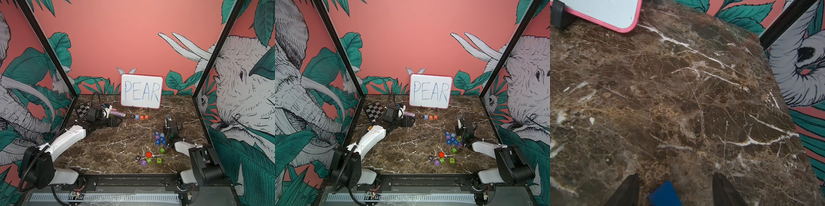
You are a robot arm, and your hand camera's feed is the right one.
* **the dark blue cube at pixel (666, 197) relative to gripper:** 0.01 m to the left, 0.06 m down, 0.03 m forward
